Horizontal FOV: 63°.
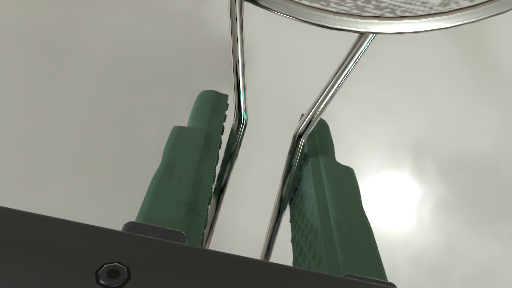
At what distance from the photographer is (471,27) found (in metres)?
0.202

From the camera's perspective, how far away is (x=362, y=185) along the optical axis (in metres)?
0.218

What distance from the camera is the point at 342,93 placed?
20.6 centimetres

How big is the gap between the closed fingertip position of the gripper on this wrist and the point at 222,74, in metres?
0.057

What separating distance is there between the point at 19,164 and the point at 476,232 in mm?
243

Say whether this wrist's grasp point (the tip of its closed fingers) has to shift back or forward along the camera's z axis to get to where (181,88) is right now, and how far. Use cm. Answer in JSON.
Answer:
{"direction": "forward", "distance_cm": 4.8}

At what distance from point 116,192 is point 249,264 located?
0.531ft

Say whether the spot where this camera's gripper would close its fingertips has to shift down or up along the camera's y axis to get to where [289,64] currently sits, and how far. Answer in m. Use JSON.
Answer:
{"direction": "up", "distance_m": 0.032}

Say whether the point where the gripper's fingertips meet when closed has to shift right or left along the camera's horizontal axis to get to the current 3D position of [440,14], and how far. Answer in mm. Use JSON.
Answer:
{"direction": "right", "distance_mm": 48}

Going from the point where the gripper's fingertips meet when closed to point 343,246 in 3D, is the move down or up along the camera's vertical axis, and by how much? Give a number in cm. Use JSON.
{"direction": "down", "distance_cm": 2.9}

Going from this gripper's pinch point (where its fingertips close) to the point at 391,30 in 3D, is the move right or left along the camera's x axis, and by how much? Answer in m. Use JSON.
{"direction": "right", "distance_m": 0.035}

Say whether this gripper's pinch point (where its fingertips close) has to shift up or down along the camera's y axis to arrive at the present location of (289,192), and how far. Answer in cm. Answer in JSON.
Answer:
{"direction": "down", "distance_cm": 2.1}

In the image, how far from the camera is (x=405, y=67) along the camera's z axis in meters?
0.205

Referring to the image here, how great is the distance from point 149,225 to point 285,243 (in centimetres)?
15.4

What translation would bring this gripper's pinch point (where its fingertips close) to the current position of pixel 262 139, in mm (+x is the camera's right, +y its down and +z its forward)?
(2, 4, 57)

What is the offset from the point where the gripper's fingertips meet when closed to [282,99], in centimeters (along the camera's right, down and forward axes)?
(1.2, -1.6, 5.2)

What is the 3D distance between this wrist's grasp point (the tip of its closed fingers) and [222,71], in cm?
5.8

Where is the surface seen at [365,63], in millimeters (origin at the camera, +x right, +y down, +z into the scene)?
(54, -39, 203)

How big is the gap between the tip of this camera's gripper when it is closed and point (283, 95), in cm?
5.6

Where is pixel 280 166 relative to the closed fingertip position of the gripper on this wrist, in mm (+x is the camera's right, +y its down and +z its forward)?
(12, 18, 60)
